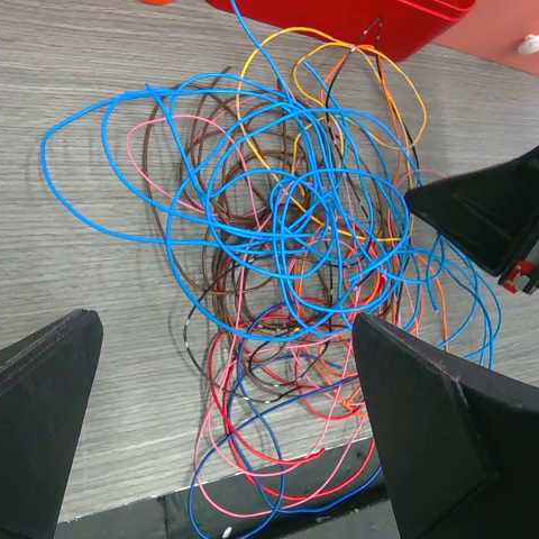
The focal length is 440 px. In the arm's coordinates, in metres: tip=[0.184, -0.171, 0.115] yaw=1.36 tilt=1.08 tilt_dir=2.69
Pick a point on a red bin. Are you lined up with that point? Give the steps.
Red bin: pixel (412, 23)
Going straight down, the gripper lands at: (151, 331)
Gap right in the picture ≈ 0.156 m
Gap up in the picture ≈ 0.201 m
Picture right, in the arm's axes = (cos(yaw), sin(yaw)) = (cos(1.36), sin(1.36)) = (0.209, 0.978)
Picture up, in the arm's axes = (-sin(yaw), cos(yaw)) = (-0.978, 0.209)
Move = gap right · picture right + gap up · picture up = 0.156 · (0.209, 0.978) + 0.201 · (-0.978, 0.209) = (-0.164, 0.195) m
Target = tip + move = (0.184, -0.171) + (-0.164, 0.195) = (0.020, 0.024) m
Length of the move = √((-0.164)² + 0.195²) = 0.255 m
Lined up (within 0.02 m)? 0.255 ≥ 0.02, so no
